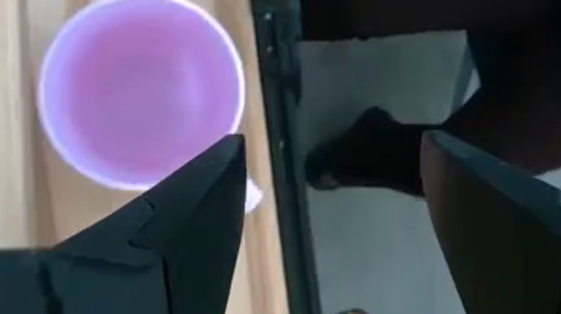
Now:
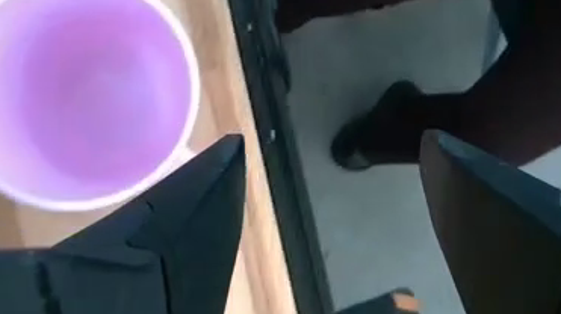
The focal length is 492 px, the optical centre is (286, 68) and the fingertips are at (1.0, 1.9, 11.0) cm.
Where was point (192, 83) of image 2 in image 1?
[240, 93]
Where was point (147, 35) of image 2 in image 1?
[199, 50]
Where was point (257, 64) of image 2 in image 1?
[274, 81]
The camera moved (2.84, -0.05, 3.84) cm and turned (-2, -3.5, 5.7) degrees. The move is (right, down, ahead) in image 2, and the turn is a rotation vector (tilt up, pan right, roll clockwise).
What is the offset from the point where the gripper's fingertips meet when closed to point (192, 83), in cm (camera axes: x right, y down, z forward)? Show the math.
Match in image 1: (240, 93)
Lens distortion: small
Corrected for the turn = (240, 93) rotated by (2, 3.5, -5.7) degrees = (272, 79)
Disparity in x = 272 - 192 = 80 px
Pixels from centre = 272 - 286 = -14 px
Depth = (focal length · move right - pixels from centre · move ahead) / disparity = (492 · 2.84 - (-14) · 3.84) / 80 = (1397.28 - (-53.76)) / 80 = 1451.04 / 80 = 18.1 cm
Right of the camera = (x - centre x) · depth / focal length = (192 - 286) · 18.1 / 492 = -3.5 cm
Down from the camera = (y - centre y) · depth / focal length = (83 - 68) · 18.1 / 492 = 0.6 cm
Offset = (right, down, depth) - fingertips = (-3.5, 0.6, 18.1) - (1.0, 1.9, 11.0) = (-4.5, -1.3, 7.1) cm
Between the fingers? no
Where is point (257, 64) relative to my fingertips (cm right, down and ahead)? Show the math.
Match in image 1: (274, 81)
Lens distortion: small
Corrected for the turn = (274, 81) rotated by (2, 3.5, -5.7) degrees = (305, 63)
Disparity in x = 305 - 257 = 48 px
Pixels from centre = 305 - 286 = 19 px
Depth = (focal length · move right - pixels from centre · move ahead) / disparity = (492 · 2.84 - 19 · 3.84) / 48 = (1397.28 - 72.96) / 48 = 1324.32 / 48 = 27.6 cm
Right of the camera = (x - centre x) · depth / focal length = (257 - 286) · 27.6 / 492 = -1.6 cm
Down from the camera = (y - centre y) · depth / focal length = (64 - 68) · 27.6 / 492 = -0.2 cm
Offset = (right, down, depth) - fingertips = (-1.6, -0.2, 27.6) - (1.0, 1.9, 11.0) = (-2.6, -2.1, 16.6) cm
Between the fingers? no
